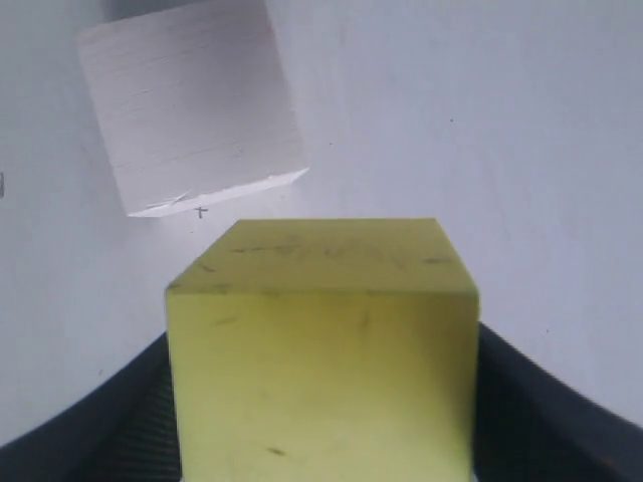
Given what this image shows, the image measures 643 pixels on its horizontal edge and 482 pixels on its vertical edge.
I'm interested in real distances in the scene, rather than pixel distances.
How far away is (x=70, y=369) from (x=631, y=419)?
1.146ft

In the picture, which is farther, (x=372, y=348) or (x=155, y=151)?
(x=155, y=151)

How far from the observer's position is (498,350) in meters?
0.091

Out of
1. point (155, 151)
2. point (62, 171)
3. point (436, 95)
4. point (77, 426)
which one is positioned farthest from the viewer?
point (436, 95)

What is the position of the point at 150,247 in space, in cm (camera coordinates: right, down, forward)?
(-9.7, 1.4, 28.3)

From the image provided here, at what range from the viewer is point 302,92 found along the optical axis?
0.294 metres

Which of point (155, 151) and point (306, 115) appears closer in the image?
point (155, 151)

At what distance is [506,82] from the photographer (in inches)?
12.28

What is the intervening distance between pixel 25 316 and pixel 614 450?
29.2cm

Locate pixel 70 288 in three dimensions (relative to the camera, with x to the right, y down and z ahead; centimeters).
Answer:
(-13.9, 3.7, 27.8)

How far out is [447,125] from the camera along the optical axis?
30.7 centimetres

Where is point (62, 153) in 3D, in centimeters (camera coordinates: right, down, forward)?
(-14.2, -3.8, 27.7)

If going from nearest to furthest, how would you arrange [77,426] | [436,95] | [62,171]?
[77,426]
[62,171]
[436,95]

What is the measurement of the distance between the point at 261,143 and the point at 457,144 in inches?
5.74

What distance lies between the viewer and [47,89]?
276mm

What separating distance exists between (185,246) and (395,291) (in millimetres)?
222

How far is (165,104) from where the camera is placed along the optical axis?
21.0cm

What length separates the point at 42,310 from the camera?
10.86 inches

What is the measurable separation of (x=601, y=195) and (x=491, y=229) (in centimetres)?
7.7

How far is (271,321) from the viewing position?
8.5 cm

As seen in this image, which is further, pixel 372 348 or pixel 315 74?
pixel 315 74

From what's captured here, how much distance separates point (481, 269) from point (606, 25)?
6.97 inches

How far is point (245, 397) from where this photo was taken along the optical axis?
0.088m
